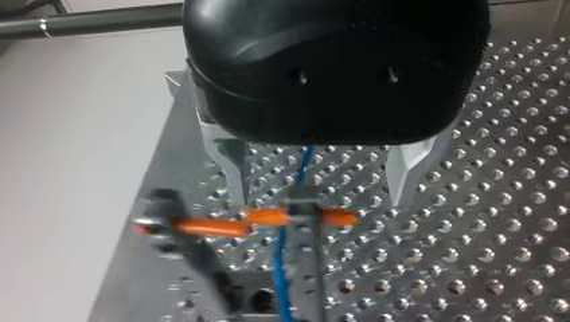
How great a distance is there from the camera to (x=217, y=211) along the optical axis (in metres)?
0.284

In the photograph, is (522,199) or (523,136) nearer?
(522,199)

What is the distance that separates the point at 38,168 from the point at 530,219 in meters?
1.522

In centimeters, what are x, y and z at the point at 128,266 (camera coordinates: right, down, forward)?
(-10.3, 6.2, 26.5)

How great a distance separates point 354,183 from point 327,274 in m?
0.071

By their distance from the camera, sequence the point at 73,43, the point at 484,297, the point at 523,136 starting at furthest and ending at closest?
the point at 73,43
the point at 523,136
the point at 484,297

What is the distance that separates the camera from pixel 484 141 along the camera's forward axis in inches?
11.56

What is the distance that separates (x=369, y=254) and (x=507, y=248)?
0.079 m

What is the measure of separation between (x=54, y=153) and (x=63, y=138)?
0.225 feet

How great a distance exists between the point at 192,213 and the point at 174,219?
8.46 inches

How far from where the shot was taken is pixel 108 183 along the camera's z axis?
4.333 ft

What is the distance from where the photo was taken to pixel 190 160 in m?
0.322

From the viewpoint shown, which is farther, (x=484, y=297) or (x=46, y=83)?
(x=46, y=83)

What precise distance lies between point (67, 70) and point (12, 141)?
1.342ft

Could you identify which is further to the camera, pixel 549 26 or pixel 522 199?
pixel 549 26

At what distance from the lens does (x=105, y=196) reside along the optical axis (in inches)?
50.70

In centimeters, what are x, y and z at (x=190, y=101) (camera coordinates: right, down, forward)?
(-8.9, -6.3, 37.2)

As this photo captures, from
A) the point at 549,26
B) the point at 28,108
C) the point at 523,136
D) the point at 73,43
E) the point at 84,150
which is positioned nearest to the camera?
the point at 523,136

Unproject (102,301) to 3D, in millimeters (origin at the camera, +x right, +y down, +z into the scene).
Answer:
(-113, 80, 251)

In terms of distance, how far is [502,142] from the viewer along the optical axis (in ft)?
0.964

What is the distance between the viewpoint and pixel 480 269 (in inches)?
9.12

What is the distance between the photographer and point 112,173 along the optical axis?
52.89 inches

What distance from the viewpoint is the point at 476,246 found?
24.2 centimetres
